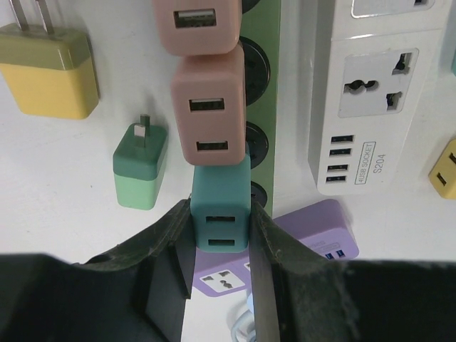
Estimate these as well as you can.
<question>If the teal plug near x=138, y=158 stays put and the white power strip near x=374, y=56 is nudged sideways toward it, is the white power strip near x=374, y=56 nudged right or left?</question>
<answer>left</answer>
<question>If the image were flipped left-to-right, on which side of the white power strip near x=374, y=56 would the teal plug be, right or left?</question>
<answer>right</answer>
<question>With two side-by-side cameras at this spot, which would have the bigger pixel offset between views: the white power strip near x=374, y=56 or the purple power strip near x=318, y=226?</question>
<answer>the white power strip</answer>
<question>Trimming the image from the bottom edge upward, which of the white power strip near x=374, y=56 or the purple power strip near x=318, y=226 stays visible longer?</question>
<answer>the white power strip</answer>
<question>Suppose a toy car drives from the purple power strip near x=318, y=226 straight to the photo's right side. Does it have to cross the middle of the photo?</question>
<answer>no</answer>
